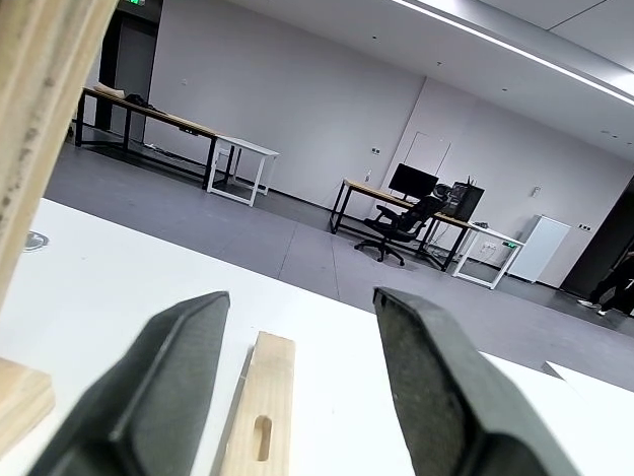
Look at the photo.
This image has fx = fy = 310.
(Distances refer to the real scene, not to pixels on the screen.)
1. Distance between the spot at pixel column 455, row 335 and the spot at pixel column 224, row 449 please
19.0 cm
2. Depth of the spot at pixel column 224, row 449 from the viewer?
19.0 cm
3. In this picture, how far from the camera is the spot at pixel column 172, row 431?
5.8 cm
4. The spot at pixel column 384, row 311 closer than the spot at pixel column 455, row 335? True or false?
false
